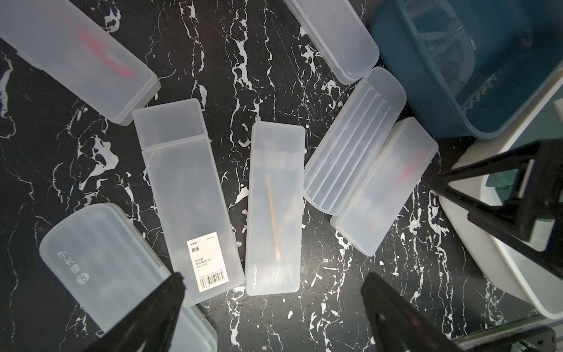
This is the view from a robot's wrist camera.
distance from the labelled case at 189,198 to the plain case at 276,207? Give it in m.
0.102 metres or so.
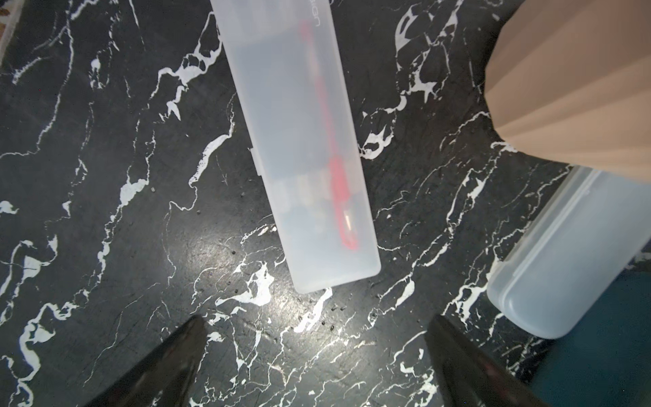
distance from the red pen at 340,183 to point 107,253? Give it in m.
0.197 metres or so.
